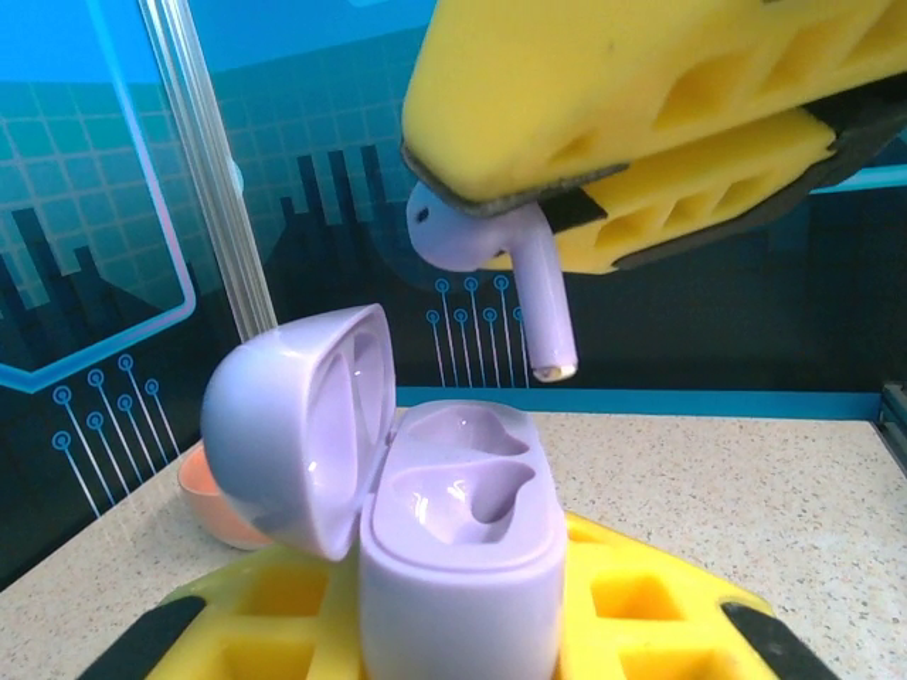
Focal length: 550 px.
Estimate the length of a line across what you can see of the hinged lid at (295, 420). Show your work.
Physical size ≈ 2.7 cm
Edges: (257, 527), (334, 312)
Size in the image = √((334 − 257)² + (527 − 312)²) = 228 px
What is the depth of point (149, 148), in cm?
62.1
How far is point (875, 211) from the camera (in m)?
0.501
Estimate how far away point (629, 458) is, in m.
0.506
